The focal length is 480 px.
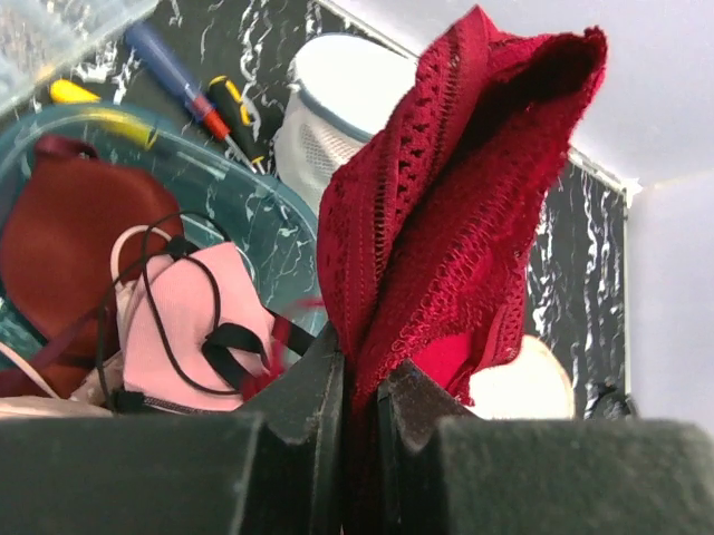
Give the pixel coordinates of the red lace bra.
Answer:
(451,201)

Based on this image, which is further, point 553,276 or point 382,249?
point 553,276

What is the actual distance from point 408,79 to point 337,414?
0.441 m

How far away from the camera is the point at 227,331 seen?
14.94 inches

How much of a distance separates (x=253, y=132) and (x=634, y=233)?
74.5cm

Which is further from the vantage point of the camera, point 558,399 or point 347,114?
point 558,399

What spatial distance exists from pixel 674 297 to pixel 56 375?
897 millimetres

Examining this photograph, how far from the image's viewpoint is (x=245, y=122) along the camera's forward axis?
46.5cm

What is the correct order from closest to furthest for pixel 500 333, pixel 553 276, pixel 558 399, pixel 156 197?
pixel 500 333 → pixel 156 197 → pixel 558 399 → pixel 553 276

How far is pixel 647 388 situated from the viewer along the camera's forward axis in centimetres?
80.9

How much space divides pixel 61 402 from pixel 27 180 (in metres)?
0.150

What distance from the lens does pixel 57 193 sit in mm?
339

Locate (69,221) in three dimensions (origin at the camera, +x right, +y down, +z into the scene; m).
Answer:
(-0.204, -0.033, 0.345)

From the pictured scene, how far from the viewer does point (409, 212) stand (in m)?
0.105

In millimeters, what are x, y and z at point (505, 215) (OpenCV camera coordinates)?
(31, -11, 99)

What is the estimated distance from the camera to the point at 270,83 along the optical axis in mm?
507

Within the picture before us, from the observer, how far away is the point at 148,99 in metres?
0.434

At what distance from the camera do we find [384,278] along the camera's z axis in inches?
4.04
